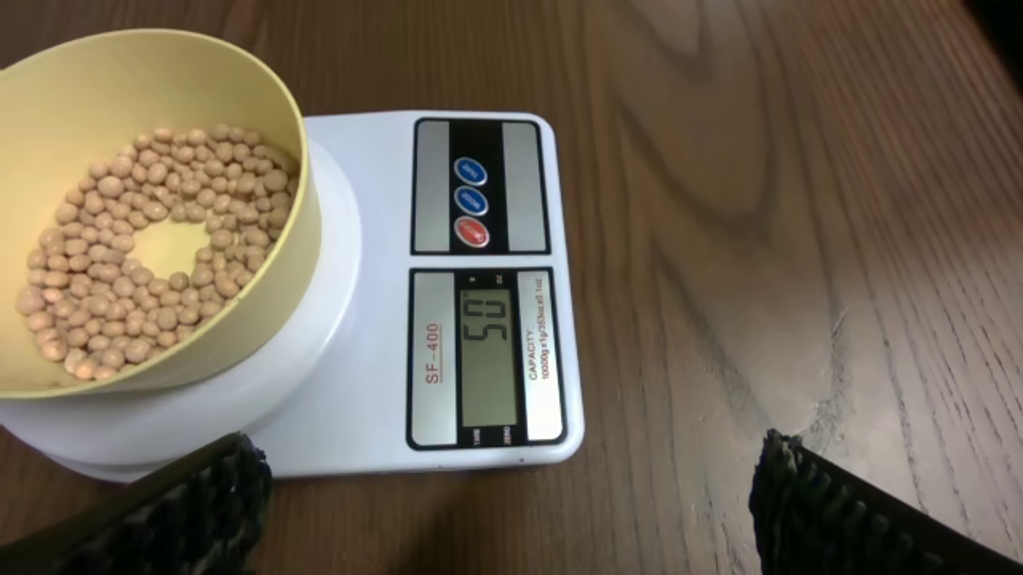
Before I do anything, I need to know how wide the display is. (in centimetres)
approximately 1.9 centimeters
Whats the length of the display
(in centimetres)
approximately 5.1 centimeters
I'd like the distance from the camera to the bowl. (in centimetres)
approximately 17.9 centimeters
